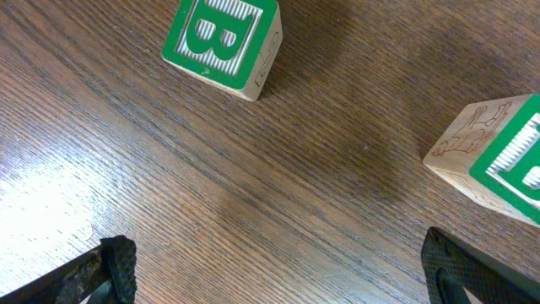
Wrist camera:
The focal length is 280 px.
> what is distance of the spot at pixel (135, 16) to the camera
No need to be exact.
0.12 m
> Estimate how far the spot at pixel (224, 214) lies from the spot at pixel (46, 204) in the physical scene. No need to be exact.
0.09 m
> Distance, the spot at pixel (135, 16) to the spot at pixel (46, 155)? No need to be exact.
0.08 m
